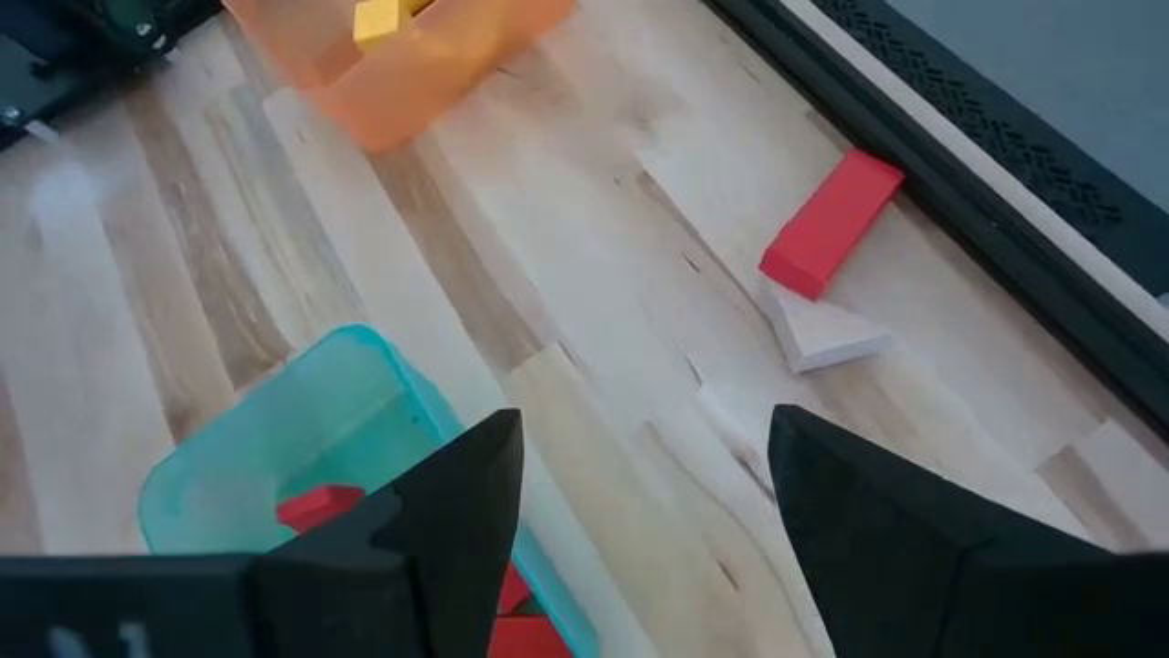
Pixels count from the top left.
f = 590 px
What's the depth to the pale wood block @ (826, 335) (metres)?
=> The pale wood block @ (826, 335) sits about 0.254m away.
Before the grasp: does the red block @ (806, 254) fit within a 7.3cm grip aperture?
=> Yes.
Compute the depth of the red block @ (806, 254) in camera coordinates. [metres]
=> Its depth is about 0.256m.
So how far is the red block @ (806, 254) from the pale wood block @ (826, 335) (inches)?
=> Best guess: 1.4in.
